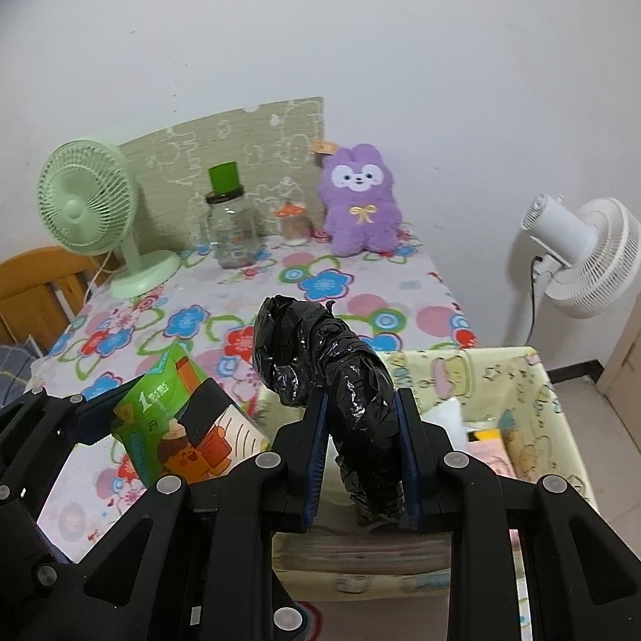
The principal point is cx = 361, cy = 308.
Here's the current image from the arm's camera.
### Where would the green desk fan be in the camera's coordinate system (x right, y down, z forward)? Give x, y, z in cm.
-42.6, -16.8, 38.0

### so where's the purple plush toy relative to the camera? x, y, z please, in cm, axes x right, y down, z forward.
-0.8, -22.2, 53.8

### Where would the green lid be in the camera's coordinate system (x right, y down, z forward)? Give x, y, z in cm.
-22.4, -23.7, 47.5

